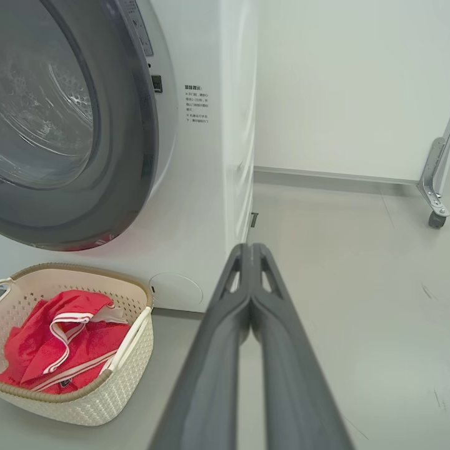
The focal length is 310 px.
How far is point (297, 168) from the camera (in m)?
1.01
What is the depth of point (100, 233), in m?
0.43
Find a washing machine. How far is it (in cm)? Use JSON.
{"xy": [62, 108], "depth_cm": 42.2}
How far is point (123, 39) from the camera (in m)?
0.29
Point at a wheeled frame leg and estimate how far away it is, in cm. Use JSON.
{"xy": [440, 214], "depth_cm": 85.2}
